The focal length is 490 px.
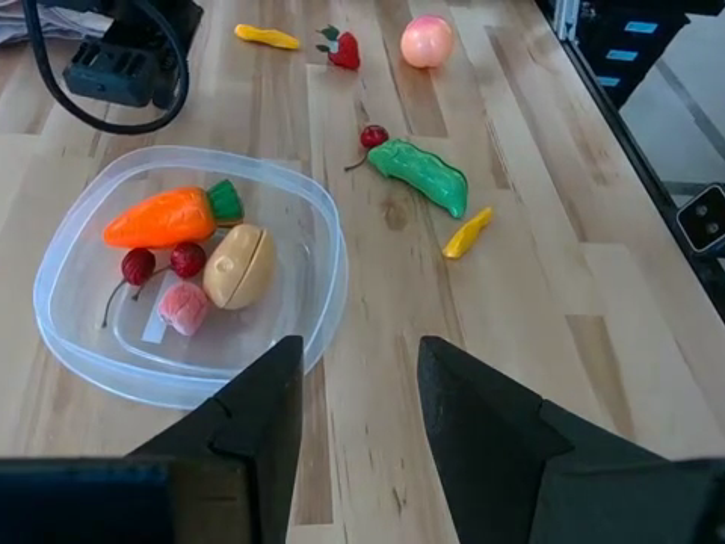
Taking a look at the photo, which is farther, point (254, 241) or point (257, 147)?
point (257, 147)

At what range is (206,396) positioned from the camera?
0.270 metres

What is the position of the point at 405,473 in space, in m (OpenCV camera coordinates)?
(0.025, 0.117, 0.285)

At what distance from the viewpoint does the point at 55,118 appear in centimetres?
39.7

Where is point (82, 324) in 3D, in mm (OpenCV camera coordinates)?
(-177, 33, 295)

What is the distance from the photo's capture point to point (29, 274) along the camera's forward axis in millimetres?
310

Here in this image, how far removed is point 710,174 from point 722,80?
63.9cm

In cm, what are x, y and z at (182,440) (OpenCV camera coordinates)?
(-2.3, 2.1, 5.9)

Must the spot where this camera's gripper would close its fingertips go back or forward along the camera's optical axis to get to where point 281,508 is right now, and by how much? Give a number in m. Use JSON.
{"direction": "back", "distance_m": 0.031}

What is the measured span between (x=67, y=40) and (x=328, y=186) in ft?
1.011

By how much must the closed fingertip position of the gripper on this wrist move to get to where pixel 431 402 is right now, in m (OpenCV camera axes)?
(0.012, 0.005, -0.013)

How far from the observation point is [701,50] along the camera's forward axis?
2.557 m

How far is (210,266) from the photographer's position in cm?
29.6

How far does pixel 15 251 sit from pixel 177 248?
0.117m

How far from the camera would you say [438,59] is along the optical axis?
1.745 feet

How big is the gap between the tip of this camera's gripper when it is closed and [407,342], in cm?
23.2

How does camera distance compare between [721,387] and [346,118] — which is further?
[346,118]

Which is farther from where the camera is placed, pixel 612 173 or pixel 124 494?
pixel 612 173

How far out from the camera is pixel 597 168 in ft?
1.616

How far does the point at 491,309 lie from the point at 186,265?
219mm

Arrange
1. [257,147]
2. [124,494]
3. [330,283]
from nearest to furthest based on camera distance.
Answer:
1. [124,494]
2. [330,283]
3. [257,147]

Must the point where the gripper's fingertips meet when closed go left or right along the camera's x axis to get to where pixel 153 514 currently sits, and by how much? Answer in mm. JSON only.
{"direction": "left", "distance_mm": 17}

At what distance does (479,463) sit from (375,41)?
0.563m

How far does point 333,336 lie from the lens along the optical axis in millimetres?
329

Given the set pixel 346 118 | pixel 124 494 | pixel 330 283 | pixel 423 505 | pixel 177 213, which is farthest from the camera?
pixel 346 118

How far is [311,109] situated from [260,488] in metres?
0.447

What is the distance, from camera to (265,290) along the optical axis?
30.5 centimetres
